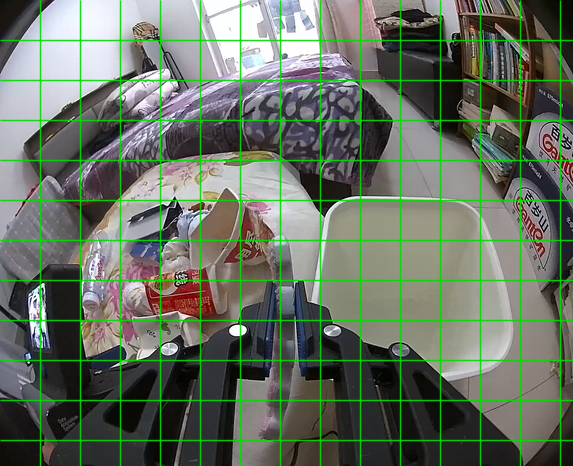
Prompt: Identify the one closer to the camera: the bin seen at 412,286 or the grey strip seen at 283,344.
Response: I'd say the grey strip.

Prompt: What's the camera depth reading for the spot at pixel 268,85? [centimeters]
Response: Maybe 54.0 cm.

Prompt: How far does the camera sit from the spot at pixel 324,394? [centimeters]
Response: It's 15.4 cm away.

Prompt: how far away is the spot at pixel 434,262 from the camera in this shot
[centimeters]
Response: That's 30.1 cm.

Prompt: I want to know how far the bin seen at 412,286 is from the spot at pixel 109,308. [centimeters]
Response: Just about 53.0 cm.

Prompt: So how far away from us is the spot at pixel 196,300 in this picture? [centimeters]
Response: About 19.5 cm from the camera.

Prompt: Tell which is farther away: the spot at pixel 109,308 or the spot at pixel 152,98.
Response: My answer is the spot at pixel 152,98.

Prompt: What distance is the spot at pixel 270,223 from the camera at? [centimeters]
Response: Estimated at 29.1 cm.

